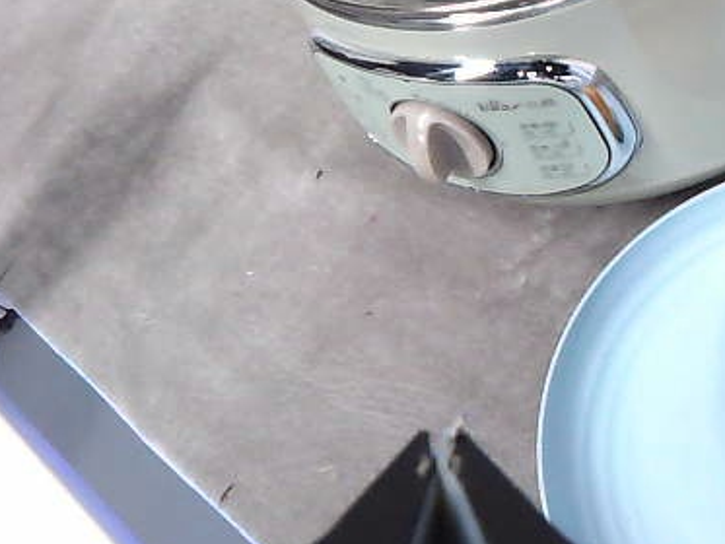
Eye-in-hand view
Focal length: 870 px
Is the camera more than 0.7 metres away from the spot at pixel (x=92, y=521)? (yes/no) no
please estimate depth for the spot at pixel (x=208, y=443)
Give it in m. The camera is 0.413 metres from the spot at pixel (x=208, y=443).
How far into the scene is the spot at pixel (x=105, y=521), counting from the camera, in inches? Depth: 17.1 inches.
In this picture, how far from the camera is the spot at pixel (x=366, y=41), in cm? I'd estimate 28.7 centimetres.
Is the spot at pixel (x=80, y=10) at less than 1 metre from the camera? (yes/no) yes
